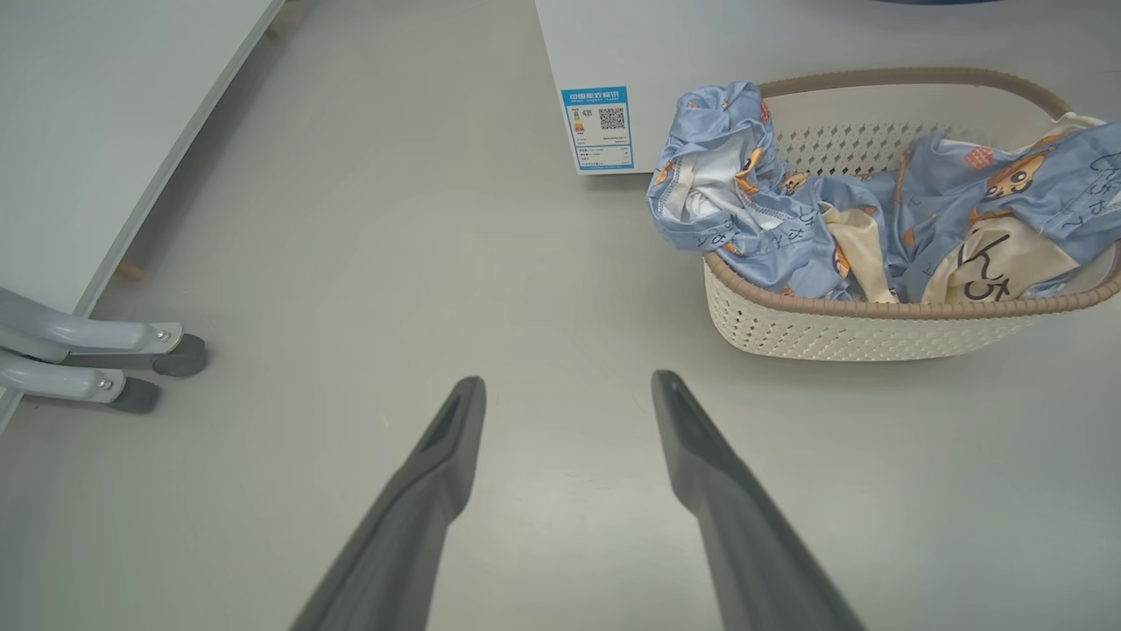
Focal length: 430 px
Query: If you stretched a string from the white tabletop straight to the basket, how long would it be, in m? Digits only.
Result: 0.962
Query: Confirm or deny: the blue label is wider than 0.05 meters. (Y/N)
Result: Y
Query: distance from camera to the white tabletop, in m? Digits only.
Result: 0.576
